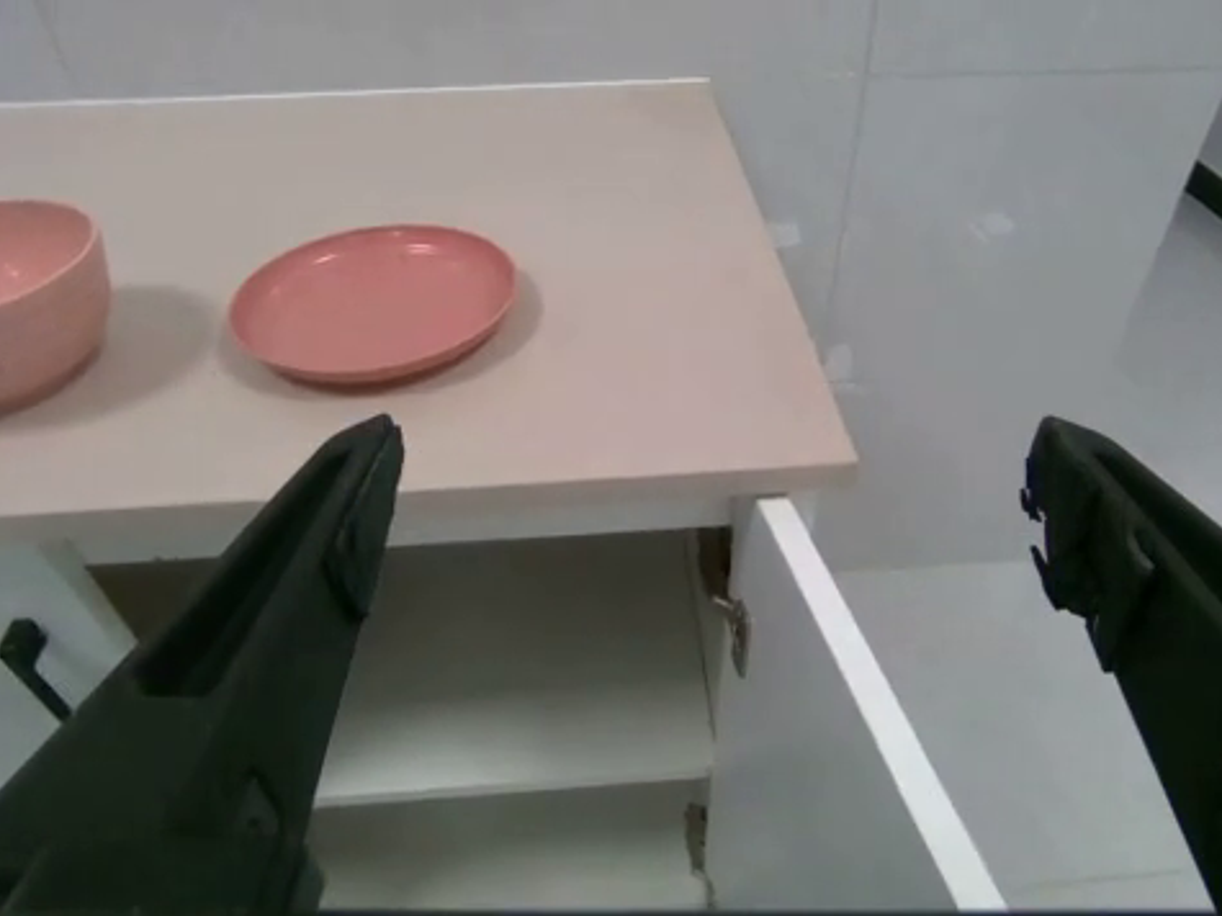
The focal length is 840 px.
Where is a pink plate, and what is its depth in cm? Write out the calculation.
Pixel: (379, 299)
Edge pixels: (232, 304), (510, 304)
Apparent span = 510 − 232 = 278 px
Physical span ≈ 16.5 cm
Distance from the camera = focal length × physical span / apparent span = 840 × 16.5 / 278 = 49.9 cm
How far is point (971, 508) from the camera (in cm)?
134.3
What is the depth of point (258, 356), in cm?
45.2
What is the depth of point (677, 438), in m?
0.414
